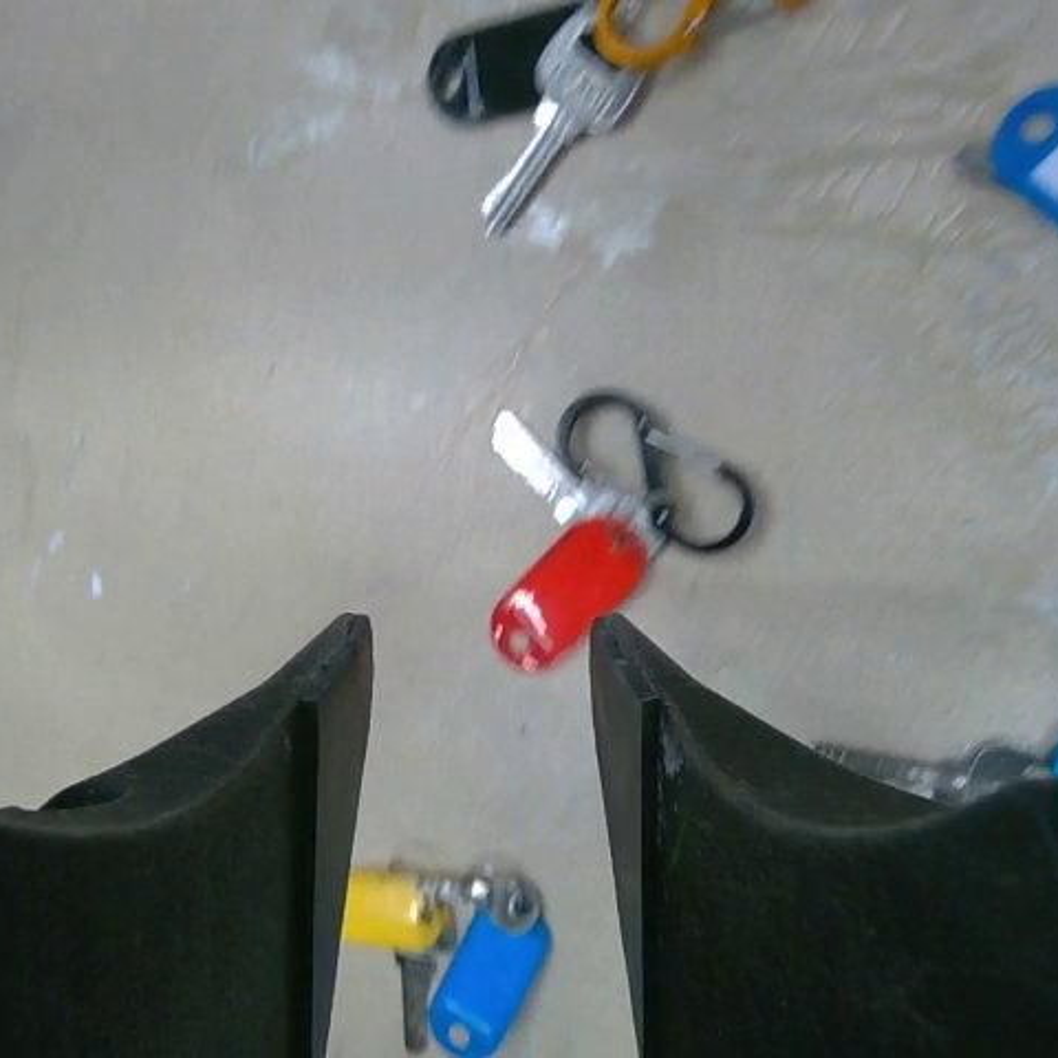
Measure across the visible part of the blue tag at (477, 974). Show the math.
Actual size: about 2.3 cm
Endpoints: (451, 961), (526, 998)
Apparent size = sqrt((526 - 451)^2 + (998 - 961)^2) = 84 px
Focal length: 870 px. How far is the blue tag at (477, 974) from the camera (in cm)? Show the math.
Depth = focal length * actual size / apparent size = 870 * 2.3 / 84 = 23.8 cm
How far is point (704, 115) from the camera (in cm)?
19.6
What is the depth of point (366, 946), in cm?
25.9
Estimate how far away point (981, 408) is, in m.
0.18
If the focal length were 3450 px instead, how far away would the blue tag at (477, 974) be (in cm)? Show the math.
Depth = focal length * actual size / apparent size = 3450 * 2.3 / 84 = 94.5 cm
